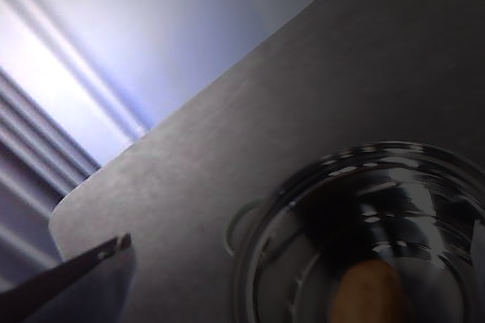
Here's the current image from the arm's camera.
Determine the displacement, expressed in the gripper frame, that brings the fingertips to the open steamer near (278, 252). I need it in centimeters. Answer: Left 2.7 cm; down 17.9 cm; forward 27.5 cm.
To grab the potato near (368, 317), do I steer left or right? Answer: Right.
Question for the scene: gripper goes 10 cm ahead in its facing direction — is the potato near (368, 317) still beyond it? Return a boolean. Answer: True
